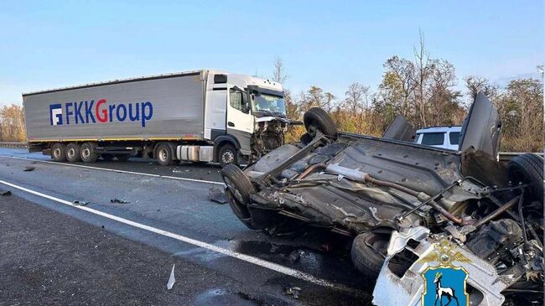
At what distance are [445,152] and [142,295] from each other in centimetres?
304

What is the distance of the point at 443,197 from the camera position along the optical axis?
3184mm

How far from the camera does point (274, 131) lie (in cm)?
1334

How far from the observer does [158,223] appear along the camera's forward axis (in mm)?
5672

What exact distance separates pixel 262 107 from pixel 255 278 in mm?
10047

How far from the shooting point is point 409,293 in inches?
90.3

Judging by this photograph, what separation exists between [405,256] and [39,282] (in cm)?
323

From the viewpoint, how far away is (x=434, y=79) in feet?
67.2

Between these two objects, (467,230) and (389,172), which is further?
(389,172)

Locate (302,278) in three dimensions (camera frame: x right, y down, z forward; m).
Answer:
(0.27, 1.15, 3.50)

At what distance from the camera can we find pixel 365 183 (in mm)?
3693

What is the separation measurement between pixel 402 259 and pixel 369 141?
223cm

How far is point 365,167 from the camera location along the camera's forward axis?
4.03 meters

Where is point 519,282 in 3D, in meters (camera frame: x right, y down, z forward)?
(1.45, 0.76, 2.26)

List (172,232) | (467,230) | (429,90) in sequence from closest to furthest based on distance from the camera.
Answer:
(467,230), (172,232), (429,90)

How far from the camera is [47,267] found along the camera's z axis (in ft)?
12.9

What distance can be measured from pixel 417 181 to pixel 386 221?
29.5 inches

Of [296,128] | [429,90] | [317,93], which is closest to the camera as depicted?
[296,128]

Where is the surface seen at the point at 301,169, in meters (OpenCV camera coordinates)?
(0.34, 0.20, 4.55)

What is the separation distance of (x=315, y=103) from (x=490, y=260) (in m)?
29.3

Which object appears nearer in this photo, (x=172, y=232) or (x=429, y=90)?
(x=172, y=232)

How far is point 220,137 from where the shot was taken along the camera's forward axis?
1351cm

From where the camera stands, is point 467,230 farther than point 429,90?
No
